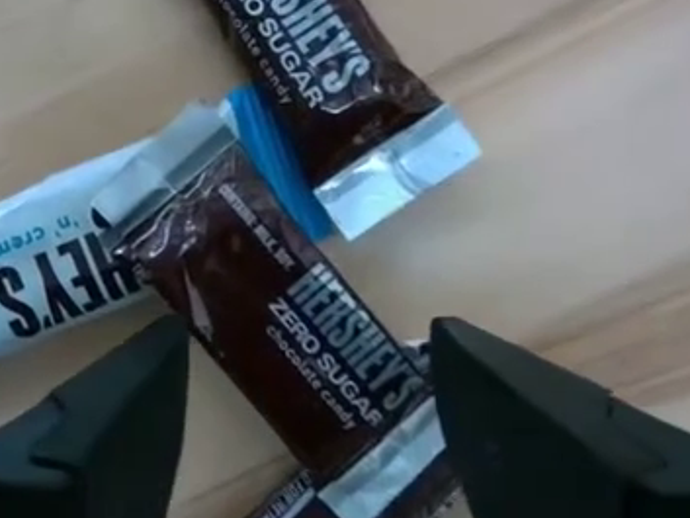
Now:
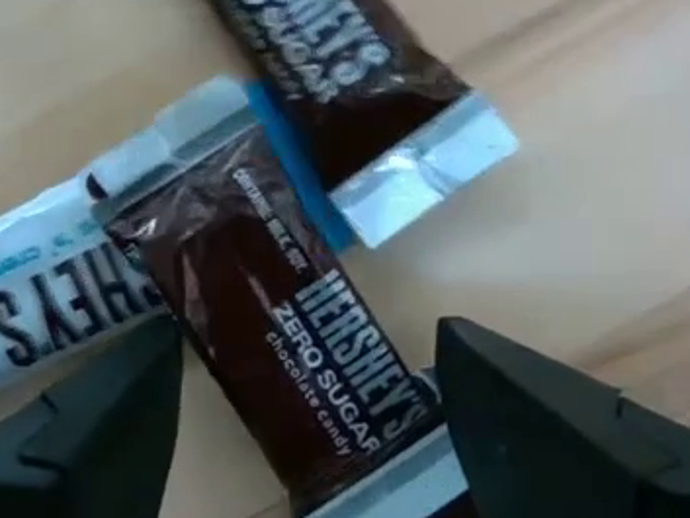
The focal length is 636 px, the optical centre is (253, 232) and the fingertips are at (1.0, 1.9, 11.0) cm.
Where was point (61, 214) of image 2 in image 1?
[65, 197]
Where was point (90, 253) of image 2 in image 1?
[92, 235]
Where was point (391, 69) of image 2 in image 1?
[372, 80]
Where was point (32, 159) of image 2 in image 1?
[35, 146]
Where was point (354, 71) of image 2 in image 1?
[339, 80]
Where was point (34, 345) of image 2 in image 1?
[35, 317]
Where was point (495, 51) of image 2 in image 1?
[464, 68]
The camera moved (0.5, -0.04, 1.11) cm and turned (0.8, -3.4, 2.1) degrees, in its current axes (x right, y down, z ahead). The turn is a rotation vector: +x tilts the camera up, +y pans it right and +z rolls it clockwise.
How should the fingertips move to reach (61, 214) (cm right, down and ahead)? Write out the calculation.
Match in image 1: (65, 197)
Lens distortion: small
Corrected for the turn = (65, 197) rotated by (-0.8, 3.4, -2.1) degrees = (105, 212)
Parallax in x = 105 - 61 = 44 px
Pixels from centre = 105 - 253 = -148 px
Depth = (focal length * move right - pixels from centre * move ahead) / parallax = (636 * 0.5 - (-148) * 1.11) / 44 = (318 - (-164.28)) / 44 = 482.28 / 44 = 11.0 cm
Right of the camera = (x - centre x) * depth / focal length = (61 - 253) * 11.0 / 636 = -3.3 cm
Down from the camera = (y - centre y) * depth / focal length = (214 - 232) * 11.0 / 636 = -0.3 cm
Offset = (right, down, depth) - fingertips = (-3.3, -0.3, 11.0) - (1.0, 1.9, 11.0) = (-4.3, -2.2, 0.0) cm
Is that point where the fingertips would close? no
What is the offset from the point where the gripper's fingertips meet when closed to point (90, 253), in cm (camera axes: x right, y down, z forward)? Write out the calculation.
Match in image 1: (92, 235)
Lens distortion: small
Corrected for the turn = (92, 235) rotated by (-0.8, 3.4, -2.1) degrees = (132, 249)
Parallax in x = 132 - 90 = 42 px
Pixels from centre = 132 - 253 = -121 px
Depth = (focal length * move right - pixels from centre * move ahead) / parallax = (636 * 0.5 - (-121) * 1.11) / 42 = (318 - (-134.31)) / 42 = 452.31 / 42 = 10.8 cm
Right of the camera = (x - centre x) * depth / focal length = (90 - 253) * 10.8 / 636 = -2.8 cm
Down from the camera = (y - centre y) * depth / focal length = (253 - 232) * 10.8 / 636 = 0.4 cm
Offset = (right, down, depth) - fingertips = (-2.8, 0.4, 10.8) - (1.0, 1.9, 11.0) = (-3.8, -1.5, -0.2) cm
Is that point where the fingertips would close? maybe
